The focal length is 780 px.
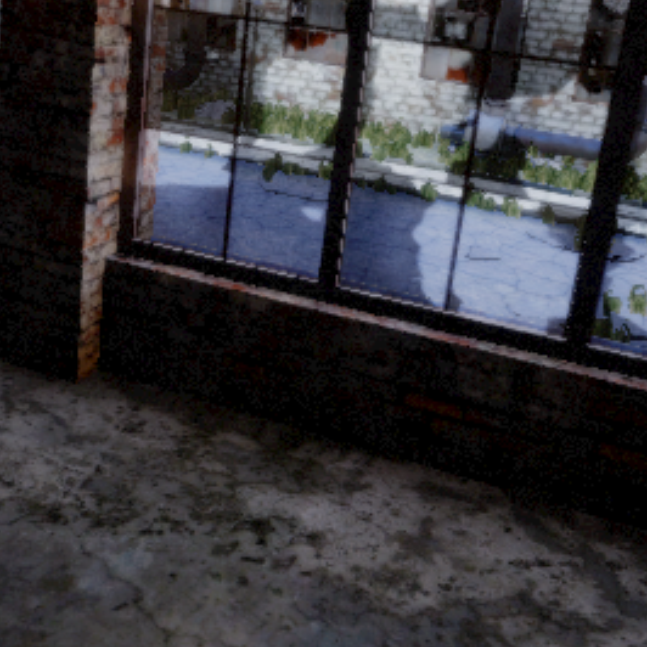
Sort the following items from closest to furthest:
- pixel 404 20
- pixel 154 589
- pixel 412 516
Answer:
pixel 154 589, pixel 412 516, pixel 404 20

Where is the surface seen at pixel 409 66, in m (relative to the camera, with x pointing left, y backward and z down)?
(-2.61, -22.35, -7.80)

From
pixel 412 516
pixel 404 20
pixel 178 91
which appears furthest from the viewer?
pixel 178 91

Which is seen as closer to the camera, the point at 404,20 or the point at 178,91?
the point at 404,20

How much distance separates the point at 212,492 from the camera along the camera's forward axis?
150 inches

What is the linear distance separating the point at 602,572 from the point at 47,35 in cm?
372

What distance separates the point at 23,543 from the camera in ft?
11.1

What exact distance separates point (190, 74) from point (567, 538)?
22.2 metres

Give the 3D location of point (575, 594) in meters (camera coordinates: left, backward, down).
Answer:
(-1.05, -3.47, 1.08)

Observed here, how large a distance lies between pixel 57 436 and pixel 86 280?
84 centimetres

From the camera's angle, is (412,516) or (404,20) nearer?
(412,516)

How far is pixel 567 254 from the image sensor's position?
12.8m

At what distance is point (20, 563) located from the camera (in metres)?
3.27

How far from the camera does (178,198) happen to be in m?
13.2

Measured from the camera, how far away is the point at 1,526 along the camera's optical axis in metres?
3.44

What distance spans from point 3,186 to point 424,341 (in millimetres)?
2468

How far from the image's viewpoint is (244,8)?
76.9ft

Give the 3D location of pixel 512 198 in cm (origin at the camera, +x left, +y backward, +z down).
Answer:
(-364, -1469, -249)

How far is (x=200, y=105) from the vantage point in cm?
2223

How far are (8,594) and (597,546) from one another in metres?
2.51

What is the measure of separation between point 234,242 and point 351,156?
7561 mm

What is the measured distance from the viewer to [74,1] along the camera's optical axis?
3.79m
